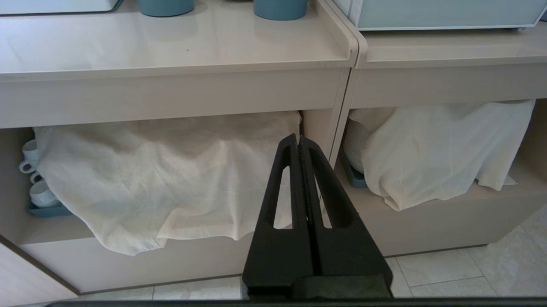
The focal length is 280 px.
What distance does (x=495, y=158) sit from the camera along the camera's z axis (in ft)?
2.808

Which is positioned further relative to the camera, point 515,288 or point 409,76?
point 515,288

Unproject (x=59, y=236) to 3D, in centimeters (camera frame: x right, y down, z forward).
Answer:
(-59.8, 22.6, 76.0)

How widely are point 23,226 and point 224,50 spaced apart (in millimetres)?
765

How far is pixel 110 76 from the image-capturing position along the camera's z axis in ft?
1.429

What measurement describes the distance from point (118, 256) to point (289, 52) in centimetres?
79.2

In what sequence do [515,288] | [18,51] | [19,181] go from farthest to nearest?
[515,288]
[19,181]
[18,51]

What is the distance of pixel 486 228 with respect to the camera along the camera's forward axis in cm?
107.2

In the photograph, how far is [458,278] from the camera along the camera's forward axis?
3.653ft

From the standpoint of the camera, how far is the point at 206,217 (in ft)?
2.577

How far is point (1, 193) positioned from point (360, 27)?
937 millimetres

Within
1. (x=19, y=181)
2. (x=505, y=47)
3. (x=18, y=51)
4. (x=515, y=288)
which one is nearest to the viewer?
(x=18, y=51)

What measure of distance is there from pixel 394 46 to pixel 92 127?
2.513 ft

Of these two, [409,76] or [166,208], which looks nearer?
[409,76]

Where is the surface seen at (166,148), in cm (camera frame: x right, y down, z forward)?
(-28.1, -1.8, 71.1)

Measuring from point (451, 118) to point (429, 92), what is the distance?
26.5 cm

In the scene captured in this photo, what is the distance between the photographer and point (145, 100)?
0.475 m

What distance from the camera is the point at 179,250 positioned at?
0.871 meters

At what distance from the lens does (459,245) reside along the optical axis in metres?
1.159

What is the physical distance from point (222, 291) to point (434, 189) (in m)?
0.816

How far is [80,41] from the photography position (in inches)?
19.43

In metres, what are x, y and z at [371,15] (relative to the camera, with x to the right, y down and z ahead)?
(0.175, -0.258, 0.515)

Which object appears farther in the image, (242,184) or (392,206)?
(392,206)
